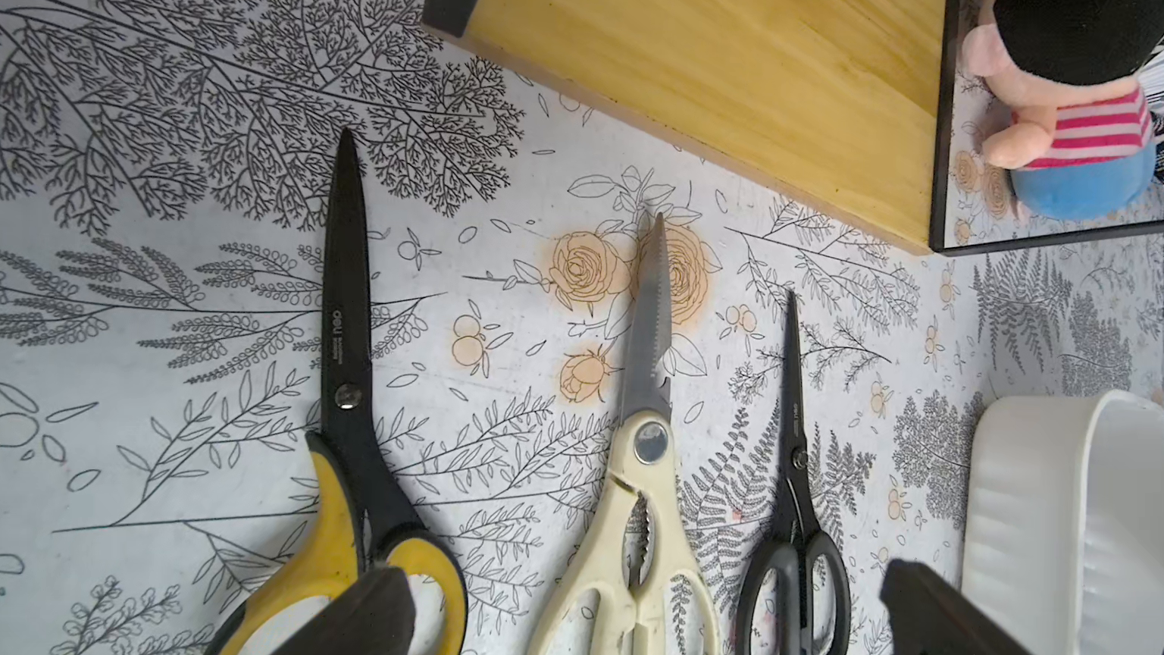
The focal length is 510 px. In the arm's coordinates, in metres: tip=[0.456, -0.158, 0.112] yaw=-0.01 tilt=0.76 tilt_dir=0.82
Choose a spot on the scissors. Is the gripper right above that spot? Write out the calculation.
Scissors: pixel (367, 531)
Spot straight below the gripper: (485, 469)
Error right in the picture ~ -0.036 m
Error up in the picture ~ -0.010 m
Picture right, in the arm's axes = (cos(yaw), sin(yaw)) = (cos(-0.01), sin(-0.01)) = (1.000, -0.010)
Picture up, in the arm's axes = (-sin(yaw), cos(yaw)) = (0.010, 1.000)
Move = error right * picture right + error up * picture up = -0.036 * (1.000, -0.010) + (-0.010) * (0.010, 1.000) = (-0.036, -0.010) m
Goal = tip + move = (0.456, -0.158) + (-0.036, -0.010) = (0.420, -0.168) m
Length of the move = sqrt((-0.036)**2 + (-0.010)**2) = 0.037 m
Lined up (within 0.02 m)? 0.037 >= 0.02, so no
